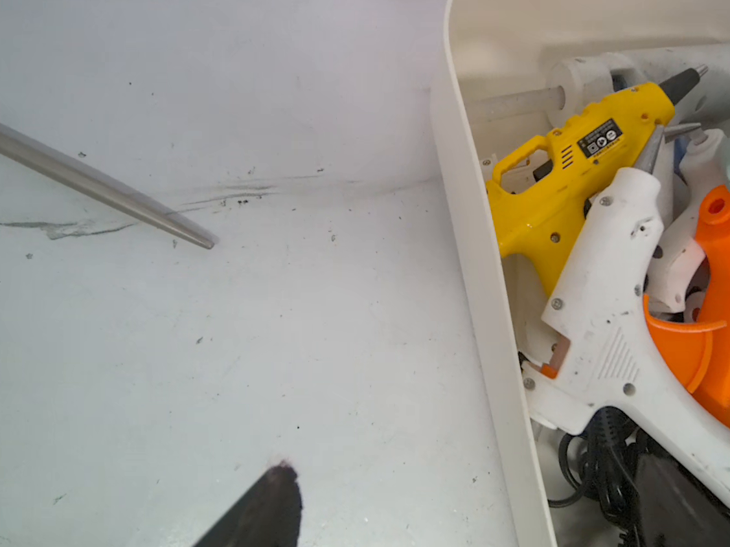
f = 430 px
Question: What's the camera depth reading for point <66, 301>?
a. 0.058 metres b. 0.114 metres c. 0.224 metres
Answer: c. 0.224 metres

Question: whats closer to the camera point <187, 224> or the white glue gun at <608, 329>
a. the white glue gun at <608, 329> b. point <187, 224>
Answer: a. the white glue gun at <608, 329>

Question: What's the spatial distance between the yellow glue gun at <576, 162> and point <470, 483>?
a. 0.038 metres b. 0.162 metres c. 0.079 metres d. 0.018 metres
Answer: b. 0.162 metres

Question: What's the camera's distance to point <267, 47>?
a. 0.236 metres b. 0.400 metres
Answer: a. 0.236 metres

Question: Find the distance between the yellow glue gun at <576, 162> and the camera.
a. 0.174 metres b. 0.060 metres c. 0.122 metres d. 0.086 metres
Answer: a. 0.174 metres

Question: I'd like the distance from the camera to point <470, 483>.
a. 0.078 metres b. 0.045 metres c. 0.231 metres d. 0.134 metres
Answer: c. 0.231 metres

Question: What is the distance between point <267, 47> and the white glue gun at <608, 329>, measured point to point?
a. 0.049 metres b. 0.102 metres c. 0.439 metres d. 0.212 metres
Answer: d. 0.212 metres

